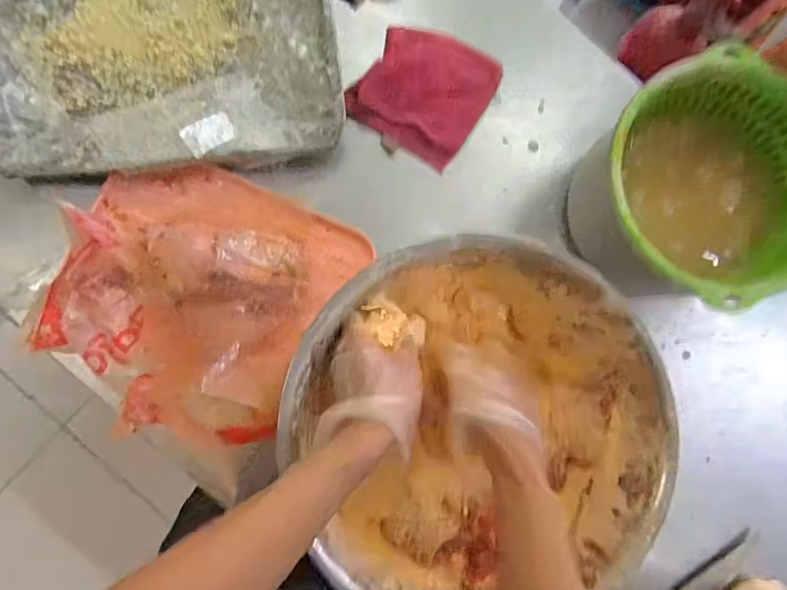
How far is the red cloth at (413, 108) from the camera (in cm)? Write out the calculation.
Opposite edges: (463, 43), (395, 148)
Real size ≈ 14.7 cm
Apparent size = √((463 − 395)² + (148 − 43)²) = 125 px
Focal length ≈ 510 px
Distance from the camera = focal length × real size / apparent size = 510 × 14.7 / 125 = 60.0 cm
